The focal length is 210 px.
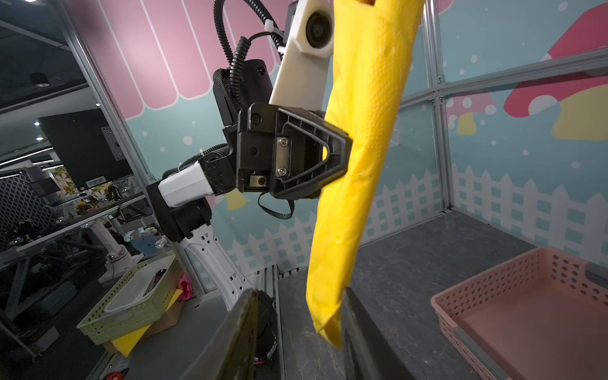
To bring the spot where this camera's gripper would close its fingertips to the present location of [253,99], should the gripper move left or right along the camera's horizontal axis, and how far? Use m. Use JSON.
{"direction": "left", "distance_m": 0.049}

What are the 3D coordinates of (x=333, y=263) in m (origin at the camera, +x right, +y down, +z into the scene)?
(0.017, 0.036, 0.101)

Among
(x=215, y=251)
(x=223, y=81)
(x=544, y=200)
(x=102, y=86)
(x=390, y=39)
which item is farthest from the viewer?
(x=102, y=86)

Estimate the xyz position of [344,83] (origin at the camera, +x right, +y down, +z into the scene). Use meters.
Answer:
(0.023, -0.046, 0.106)

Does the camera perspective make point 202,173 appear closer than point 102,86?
Yes

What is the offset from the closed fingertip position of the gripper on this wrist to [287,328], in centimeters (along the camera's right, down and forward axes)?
(-2.8, 31.6, 47.3)

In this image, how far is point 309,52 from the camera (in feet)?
0.54

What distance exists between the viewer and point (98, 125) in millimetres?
731

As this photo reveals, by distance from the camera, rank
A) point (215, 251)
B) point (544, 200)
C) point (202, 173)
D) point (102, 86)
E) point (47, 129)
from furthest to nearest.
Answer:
1. point (47, 129)
2. point (102, 86)
3. point (544, 200)
4. point (215, 251)
5. point (202, 173)

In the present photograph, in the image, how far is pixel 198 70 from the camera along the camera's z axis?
0.65 meters

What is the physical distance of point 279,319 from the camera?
1.967ft

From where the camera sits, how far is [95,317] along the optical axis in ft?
2.11

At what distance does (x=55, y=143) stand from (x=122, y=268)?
68.4 centimetres

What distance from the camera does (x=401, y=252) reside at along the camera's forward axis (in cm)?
68.8

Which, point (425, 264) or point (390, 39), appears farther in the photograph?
point (425, 264)

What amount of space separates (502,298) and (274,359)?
0.52 m

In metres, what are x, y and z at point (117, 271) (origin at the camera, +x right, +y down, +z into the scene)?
(-0.916, 0.424, 1.072)

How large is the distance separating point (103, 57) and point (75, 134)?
0.882ft

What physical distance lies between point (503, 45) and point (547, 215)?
427 millimetres

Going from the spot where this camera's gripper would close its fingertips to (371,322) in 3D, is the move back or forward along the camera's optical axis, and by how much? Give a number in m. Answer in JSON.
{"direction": "back", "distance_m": 0.023}

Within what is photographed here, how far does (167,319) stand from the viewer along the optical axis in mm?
679

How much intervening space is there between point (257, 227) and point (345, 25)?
0.74 metres

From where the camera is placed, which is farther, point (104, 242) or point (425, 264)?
point (104, 242)

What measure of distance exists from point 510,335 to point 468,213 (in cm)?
48.5

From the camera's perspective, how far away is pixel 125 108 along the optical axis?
2.121 ft

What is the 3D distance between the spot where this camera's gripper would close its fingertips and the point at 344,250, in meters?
0.03

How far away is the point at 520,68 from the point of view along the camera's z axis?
49.9 cm
